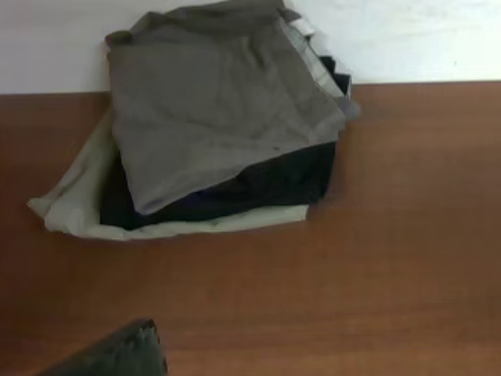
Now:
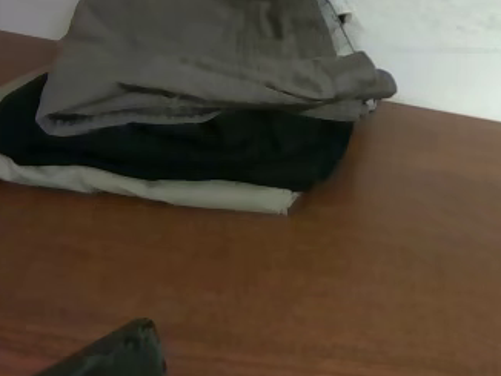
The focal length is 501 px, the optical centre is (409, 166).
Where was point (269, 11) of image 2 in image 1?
[249, 44]
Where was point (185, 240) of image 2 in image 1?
[247, 255]
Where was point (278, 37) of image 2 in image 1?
[263, 68]
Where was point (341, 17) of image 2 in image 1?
[307, 37]
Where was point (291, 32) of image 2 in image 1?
[272, 63]
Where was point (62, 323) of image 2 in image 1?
[199, 327]
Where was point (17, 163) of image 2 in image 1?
[127, 229]
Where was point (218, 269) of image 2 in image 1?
[274, 271]
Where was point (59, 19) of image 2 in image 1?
[86, 74]
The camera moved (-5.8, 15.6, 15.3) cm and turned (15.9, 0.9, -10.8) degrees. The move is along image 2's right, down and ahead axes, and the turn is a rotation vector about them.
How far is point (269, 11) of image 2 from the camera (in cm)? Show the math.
Match in image 1: (249, 44)
Lens distortion: small
With the camera's turn undone = (249, 44) rotated by (-15.9, -0.9, 10.8) degrees = (258, 157)
Shift in y = 157 − 11 = 146 px
Pixels from centre = 157 − 166 = -9 px
Depth = (focal length × move down − pixels from centre × move ahead) / shift = (501 × 15.6 − (-9) × 15.3) / 146 = (7815.6 − (-137.7)) / 146 = 7953.3 / 146 = 54.5 cm
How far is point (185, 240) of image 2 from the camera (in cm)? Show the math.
Match in image 1: (247, 255)
Lens distortion: small
With the camera's turn undone = (247, 255) rotated by (-15.9, -0.9, 10.8) degrees = (195, 373)
Shift in y = 373 − 240 = 133 px
Pixels from centre = 373 − 166 = 207 px
Depth = (focal length × move down − pixels from centre × move ahead) / shift = (501 × 15.6 − 207 × 15.3) / 133 = (7815.6 − 3167.1) / 133 = 4648.5 / 133 = 35.0 cm
